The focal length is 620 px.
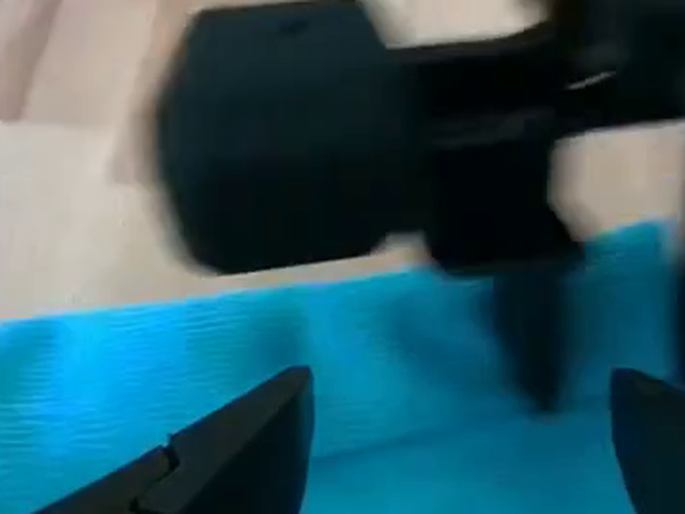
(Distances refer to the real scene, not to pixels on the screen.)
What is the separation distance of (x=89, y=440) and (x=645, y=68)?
142 millimetres

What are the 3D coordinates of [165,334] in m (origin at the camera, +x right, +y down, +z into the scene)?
(-0.044, 0.020, 0.163)

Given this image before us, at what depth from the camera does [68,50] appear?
216mm

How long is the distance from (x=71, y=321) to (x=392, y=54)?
116 millimetres

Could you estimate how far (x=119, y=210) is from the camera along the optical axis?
18.6 cm

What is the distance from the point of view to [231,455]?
72 mm

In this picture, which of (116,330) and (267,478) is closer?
(267,478)

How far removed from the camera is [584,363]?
0.521 feet

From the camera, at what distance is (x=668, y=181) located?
0.662 ft

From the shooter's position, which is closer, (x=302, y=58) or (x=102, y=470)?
(x=302, y=58)

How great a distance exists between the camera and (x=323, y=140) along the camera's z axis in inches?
3.41

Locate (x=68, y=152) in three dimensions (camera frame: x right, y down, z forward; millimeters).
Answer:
(-81, -31, 195)

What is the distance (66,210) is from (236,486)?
5.38 inches

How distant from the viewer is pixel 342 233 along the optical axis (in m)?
0.095

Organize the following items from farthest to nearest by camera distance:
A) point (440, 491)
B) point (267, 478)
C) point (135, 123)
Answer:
point (135, 123)
point (440, 491)
point (267, 478)

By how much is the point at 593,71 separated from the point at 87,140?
5.98 inches

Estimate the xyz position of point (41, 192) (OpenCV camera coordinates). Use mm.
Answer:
(-85, -18, 188)

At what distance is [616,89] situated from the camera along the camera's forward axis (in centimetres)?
10.2

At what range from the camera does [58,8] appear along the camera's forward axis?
0.739ft

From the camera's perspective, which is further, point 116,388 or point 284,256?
point 116,388

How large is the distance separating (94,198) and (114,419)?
67 millimetres

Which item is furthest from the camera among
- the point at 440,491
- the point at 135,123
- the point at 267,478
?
the point at 135,123

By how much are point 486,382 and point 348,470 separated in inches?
1.66
